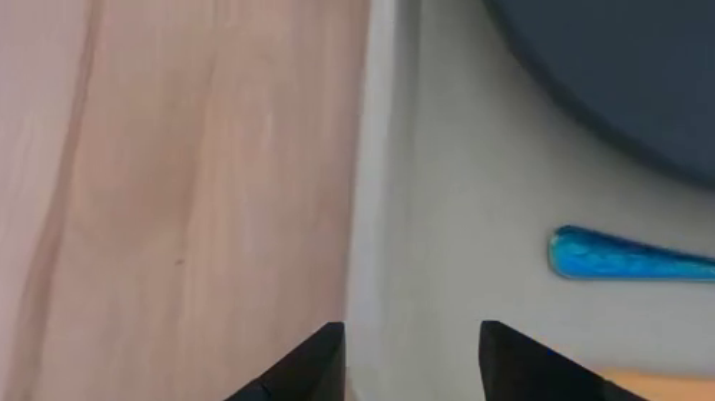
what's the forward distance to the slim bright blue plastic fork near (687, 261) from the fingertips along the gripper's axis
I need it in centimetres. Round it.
6
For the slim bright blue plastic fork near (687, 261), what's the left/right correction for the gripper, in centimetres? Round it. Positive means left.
-11
